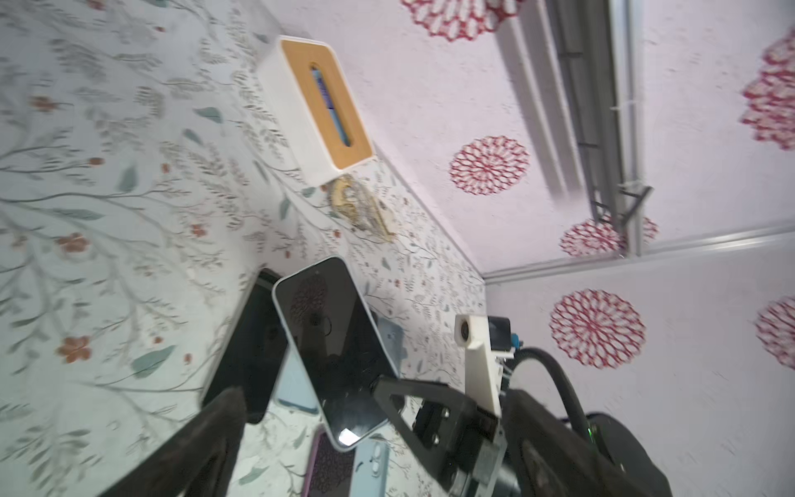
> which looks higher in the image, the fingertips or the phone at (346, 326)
the phone at (346, 326)
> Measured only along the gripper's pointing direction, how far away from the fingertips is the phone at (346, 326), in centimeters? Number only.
15.2
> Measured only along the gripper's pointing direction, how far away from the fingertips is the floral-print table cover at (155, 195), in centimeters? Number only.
18.8
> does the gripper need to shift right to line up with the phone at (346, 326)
no
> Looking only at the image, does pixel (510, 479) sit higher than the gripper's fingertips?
no
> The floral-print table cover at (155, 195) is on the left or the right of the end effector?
left
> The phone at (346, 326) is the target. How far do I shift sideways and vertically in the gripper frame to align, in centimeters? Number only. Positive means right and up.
(-3.2, -10.5)
